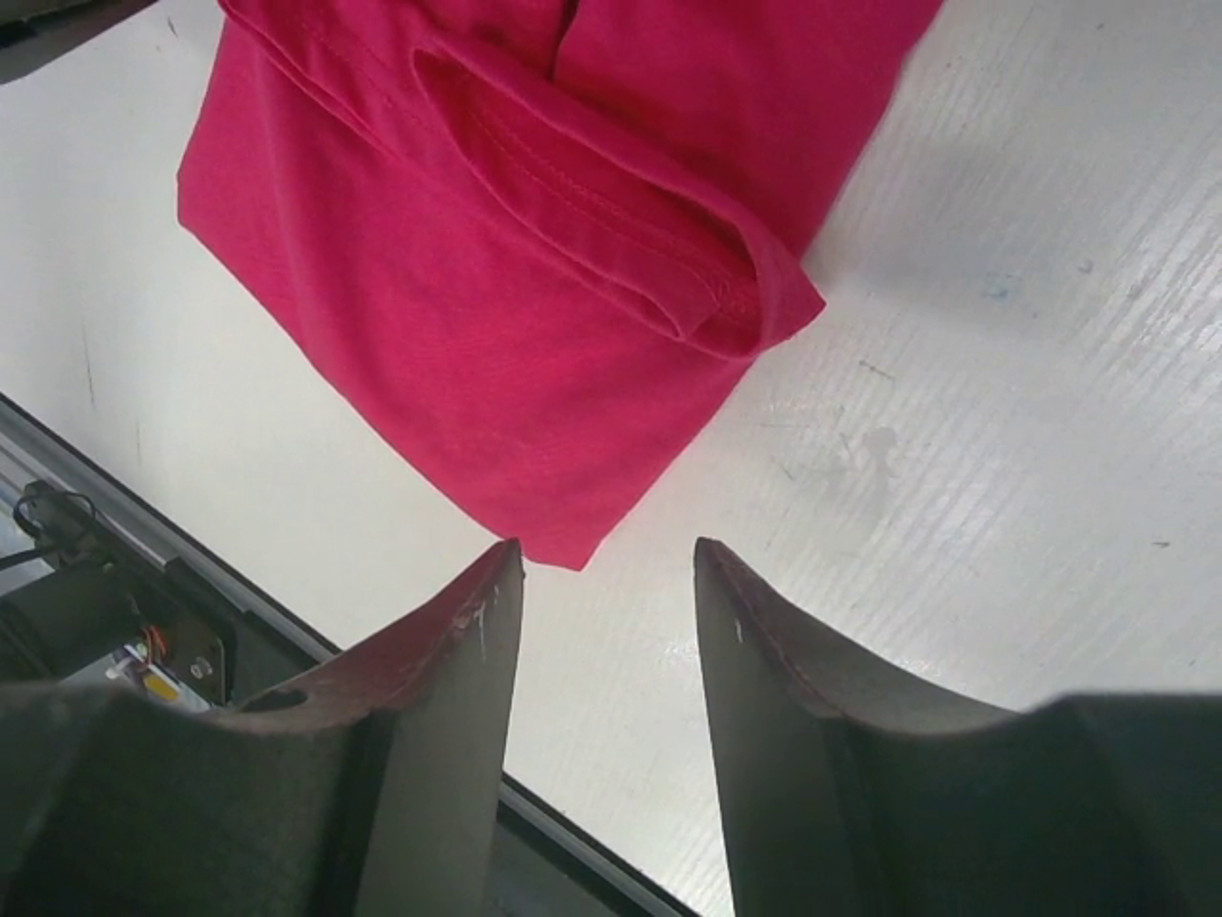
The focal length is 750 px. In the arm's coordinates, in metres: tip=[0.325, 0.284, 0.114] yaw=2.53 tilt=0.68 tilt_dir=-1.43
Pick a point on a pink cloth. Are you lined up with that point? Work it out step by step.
Pink cloth: pixel (527, 220)
Where the gripper would land if it went straight down: (765, 413)
Gap right in the picture ~ -0.063 m
Gap up in the picture ~ 0.057 m
Picture right, in the arm's axes = (cos(yaw), sin(yaw)) = (cos(2.53), sin(2.53)) = (-0.819, 0.574)
Picture up, in the arm's axes = (-sin(yaw), cos(yaw)) = (-0.574, -0.819)
Move = gap right * picture right + gap up * picture up = -0.063 * (-0.819, 0.574) + 0.057 * (-0.574, -0.819) = (0.019, -0.083) m
Target = tip + move = (0.325, 0.284) + (0.019, -0.083) = (0.344, 0.201) m
Length of the move = sqrt(0.019**2 + (-0.083)**2) = 0.085 m
Lined up (within 0.02 m)? 0.085 >= 0.02, so no
